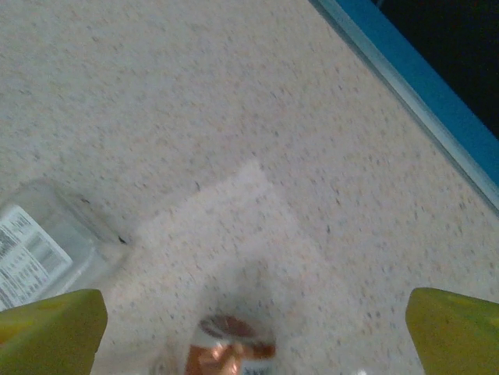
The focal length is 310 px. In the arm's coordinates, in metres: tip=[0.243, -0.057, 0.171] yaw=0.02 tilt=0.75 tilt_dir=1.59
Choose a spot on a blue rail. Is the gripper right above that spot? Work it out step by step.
Blue rail: at (405, 86)
Going straight down, the gripper lands at: (254, 289)
Error right in the image ~ 0.154 m
Error up in the image ~ 0.192 m
Image right, in the arm's axes = (cos(yaw), sin(yaw)) = (cos(0.02), sin(0.02)) = (1.000, 0.020)
Image up, in the arm's axes = (-sin(yaw), cos(yaw)) = (-0.020, 1.000)
Move = error right * image right + error up * image up = 0.154 * (1.000, 0.020) + 0.192 * (-0.020, 1.000) = (0.150, 0.195) m
Target = tip + move = (0.243, -0.057) + (0.150, 0.195) = (0.393, 0.138) m
Distance to move = sqrt(0.150**2 + 0.195**2) = 0.246 m
Lined up (within 0.02 m)? 0.246 >= 0.02, so no
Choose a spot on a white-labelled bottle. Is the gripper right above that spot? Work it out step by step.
White-labelled bottle: at (39, 250)
Going straight down, the gripper lands at: (254, 289)
Error right in the image ~ -0.146 m
Error up in the image ~ 0.026 m
Image right, in the arm's axes = (cos(yaw), sin(yaw)) = (cos(0.02), sin(0.02)) = (1.000, 0.020)
Image up, in the arm's axes = (-sin(yaw), cos(yaw)) = (-0.020, 1.000)
Move = error right * image right + error up * image up = -0.146 * (1.000, 0.020) + 0.026 * (-0.020, 1.000) = (-0.147, 0.023) m
Target = tip + move = (0.243, -0.057) + (-0.147, 0.023) = (0.096, -0.034) m
Distance to move = sqrt((-0.147)**2 + 0.023**2) = 0.149 m
Lined up (within 0.02 m)? 0.149 >= 0.02, so no
